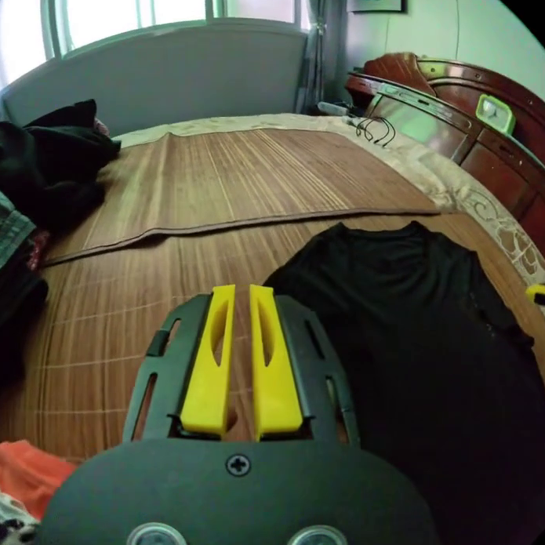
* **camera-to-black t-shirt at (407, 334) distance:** 30.0 centimetres
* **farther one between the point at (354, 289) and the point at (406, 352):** the point at (354, 289)
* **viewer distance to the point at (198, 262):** 34.2 centimetres
